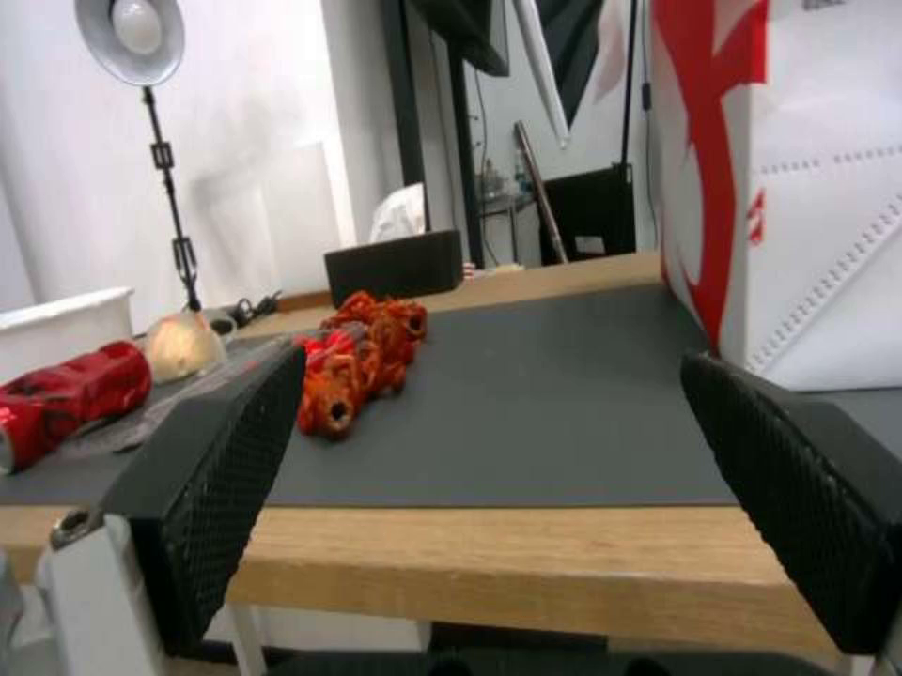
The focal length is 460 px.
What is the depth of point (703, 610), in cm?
15.9
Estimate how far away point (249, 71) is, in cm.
92.5
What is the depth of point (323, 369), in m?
0.374
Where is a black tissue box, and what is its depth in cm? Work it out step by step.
Location: (421, 264)
Edges: (329, 279), (461, 257)
Apparent span = sqrt((461 - 329)^2 + (279 - 257)^2) = 134 px
Physical span ≈ 23.9 cm
Distance from the camera = focal length * physical span / apparent span = 460 * 23.9 / 134 = 82.0 cm
